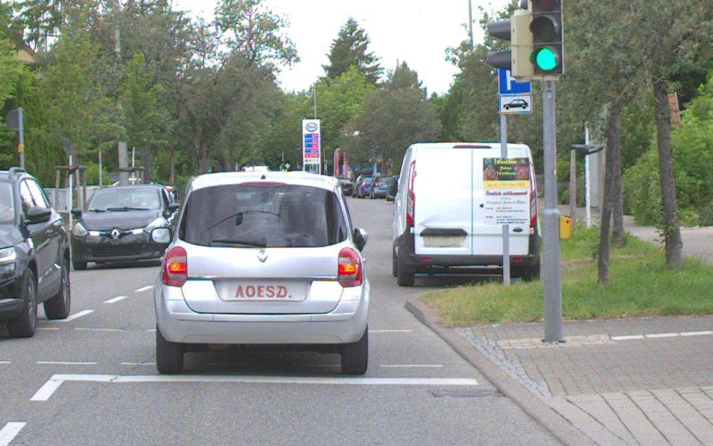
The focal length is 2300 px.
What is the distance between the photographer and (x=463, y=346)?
21.3m

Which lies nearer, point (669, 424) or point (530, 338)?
point (669, 424)

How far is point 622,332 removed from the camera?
72.1 ft

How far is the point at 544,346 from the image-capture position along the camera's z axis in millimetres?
20744

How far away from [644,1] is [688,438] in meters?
13.1

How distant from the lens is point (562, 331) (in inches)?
886

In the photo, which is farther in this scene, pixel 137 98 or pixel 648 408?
pixel 137 98

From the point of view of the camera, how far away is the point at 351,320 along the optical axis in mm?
16949

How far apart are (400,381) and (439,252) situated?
1310 centimetres

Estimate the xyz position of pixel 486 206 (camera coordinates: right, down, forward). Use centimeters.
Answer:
(175, -22, 3093)

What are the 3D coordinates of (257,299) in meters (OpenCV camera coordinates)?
(-0.73, 0.56, 16.91)

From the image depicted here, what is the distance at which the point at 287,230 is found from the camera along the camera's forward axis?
17.1 metres

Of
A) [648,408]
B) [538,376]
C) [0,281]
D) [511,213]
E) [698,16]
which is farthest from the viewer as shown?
[511,213]

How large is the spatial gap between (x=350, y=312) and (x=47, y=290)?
214 inches

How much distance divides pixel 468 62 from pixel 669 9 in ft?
152

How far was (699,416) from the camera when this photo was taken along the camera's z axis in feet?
48.0

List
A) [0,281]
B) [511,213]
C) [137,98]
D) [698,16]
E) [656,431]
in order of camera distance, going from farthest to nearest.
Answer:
[137,98], [511,213], [698,16], [0,281], [656,431]

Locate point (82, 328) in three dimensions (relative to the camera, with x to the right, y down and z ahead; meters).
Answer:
(-2.84, 1.09, 23.81)

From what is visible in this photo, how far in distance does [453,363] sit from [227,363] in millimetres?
2976

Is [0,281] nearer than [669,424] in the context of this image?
No

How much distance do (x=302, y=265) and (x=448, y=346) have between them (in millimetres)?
4679

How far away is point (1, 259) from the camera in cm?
2130

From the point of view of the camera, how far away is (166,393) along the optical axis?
16.7 m
